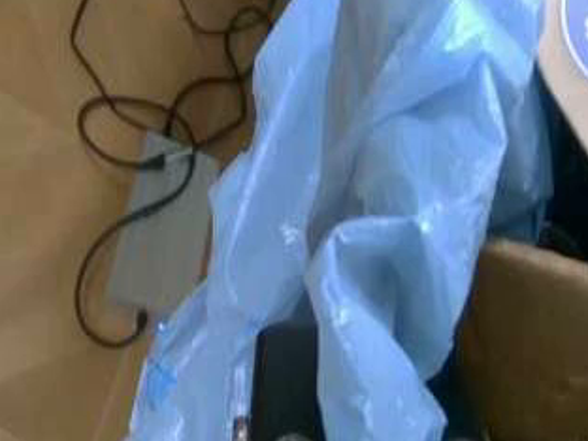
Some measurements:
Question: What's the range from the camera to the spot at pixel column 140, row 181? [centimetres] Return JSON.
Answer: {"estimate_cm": 104.2}

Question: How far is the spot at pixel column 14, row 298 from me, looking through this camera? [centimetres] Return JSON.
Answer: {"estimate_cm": 92.8}

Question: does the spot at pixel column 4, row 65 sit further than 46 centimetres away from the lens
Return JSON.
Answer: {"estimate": true}

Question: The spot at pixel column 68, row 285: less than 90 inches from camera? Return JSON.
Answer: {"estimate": true}

